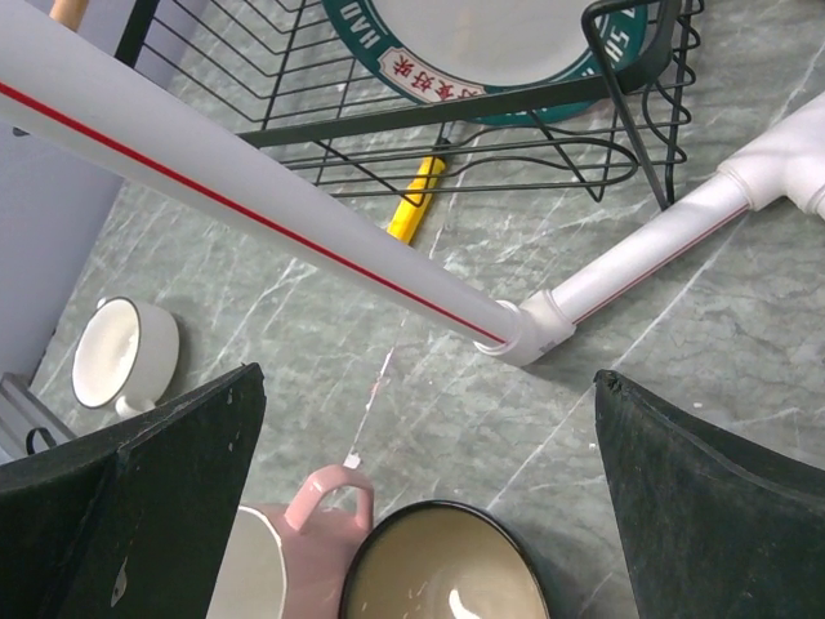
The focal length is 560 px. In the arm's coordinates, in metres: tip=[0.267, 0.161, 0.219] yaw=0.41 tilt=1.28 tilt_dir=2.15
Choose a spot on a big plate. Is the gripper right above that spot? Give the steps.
Big plate: at (484, 32)
Spot straight below the gripper: (624, 452)
Error right in the picture ≈ -0.041 m
Error up in the picture ≈ 0.263 m
Picture right, in the arm's axes = (cos(yaw), sin(yaw)) = (cos(0.41), sin(0.41)) = (0.917, 0.399)
Picture up, in the arm's axes = (-sin(yaw), cos(yaw)) = (-0.399, 0.917)
Move = error right × picture right + error up × picture up = -0.041 × (0.917, 0.399) + 0.263 × (-0.399, 0.917) = (-0.143, 0.225) m
Goal = tip + move = (0.267, 0.161) + (-0.143, 0.225) = (0.124, 0.386) m
Length of the move = √((-0.143)² + 0.225²) = 0.267 m
Lined up (within 0.02 m)? 0.267 ≥ 0.02, so no
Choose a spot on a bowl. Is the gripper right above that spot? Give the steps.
Bowl: at (438, 575)
Spot straight below the gripper: (624, 452)
Error right in the picture ≈ -0.112 m
Error up in the picture ≈ -0.067 m
Picture right, in the arm's axes = (cos(yaw), sin(yaw)) = (cos(0.41), sin(0.41)) = (0.917, 0.399)
Picture up, in the arm's axes = (-sin(yaw), cos(yaw)) = (-0.399, 0.917)
Move = error right × picture right + error up × picture up = -0.112 × (0.917, 0.399) + (-0.067) × (-0.399, 0.917) = (-0.076, -0.106) m
Goal = tip + move = (0.267, 0.161) + (-0.076, -0.106) = (0.191, 0.055) m
Length of the move = √((-0.076)² + (-0.106)²) = 0.130 m
Lined up (within 0.02 m)? 0.130 ≥ 0.02, so no
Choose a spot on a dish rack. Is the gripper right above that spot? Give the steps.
Dish rack: at (471, 106)
Spot straight below the gripper: (624, 452)
Error right in the picture ≈ -0.014 m
Error up in the picture ≈ 0.137 m
Picture right, in the arm's axes = (cos(yaw), sin(yaw)) = (cos(0.41), sin(0.41)) = (0.917, 0.399)
Picture up, in the arm's axes = (-sin(yaw), cos(yaw)) = (-0.399, 0.917)
Move = error right × picture right + error up × picture up = -0.014 × (0.917, 0.399) + 0.137 × (-0.399, 0.917) = (-0.068, 0.120) m
Goal = tip + move = (0.267, 0.161) + (-0.068, 0.120) = (0.199, 0.281) m
Length of the move = √((-0.068)² + 0.120²) = 0.138 m
Lined up (within 0.02 m)? 0.138 ≥ 0.02, so no
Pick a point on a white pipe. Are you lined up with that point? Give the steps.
White pipe: at (213, 181)
Spot straight below the gripper: (624, 452)
Error right in the picture ≈ -0.041 m
Error up in the picture ≈ 0.051 m
Picture right, in the arm's axes = (cos(yaw), sin(yaw)) = (cos(0.41), sin(0.41)) = (0.917, 0.399)
Picture up, in the arm's axes = (-sin(yaw), cos(yaw)) = (-0.399, 0.917)
Move = error right × picture right + error up × picture up = -0.041 × (0.917, 0.399) + 0.051 × (-0.399, 0.917) = (-0.058, 0.030) m
Goal = tip + move = (0.267, 0.161) + (-0.058, 0.030) = (0.209, 0.191) m
Length of the move = √((-0.058)² + 0.030²) = 0.065 m
Lined up (within 0.02 m)? 0.065 ≥ 0.02, so no
